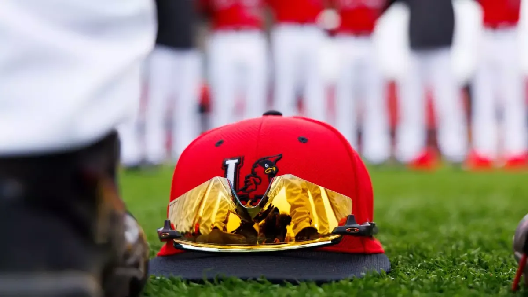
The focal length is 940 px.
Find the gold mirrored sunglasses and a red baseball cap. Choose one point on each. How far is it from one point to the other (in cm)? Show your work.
Gold mirrored sunglasses: at (263, 220), depth ~ 70.8 cm
Red baseball cap: at (288, 157), depth ~ 73.3 cm
Offset across the image ~ 5.1 cm
Depth offset = 73.3 - 70.8 = 2.5 cm
Distance = sqrt(offset across the image**2 + depth offset**2) = sqrt(5.1**2 + 2.5**2) = 5.7 cm
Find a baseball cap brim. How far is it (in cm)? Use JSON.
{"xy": [269, 266], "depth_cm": 69.9}
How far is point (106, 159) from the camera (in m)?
0.591
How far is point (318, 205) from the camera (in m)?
0.718
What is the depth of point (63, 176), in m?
0.568
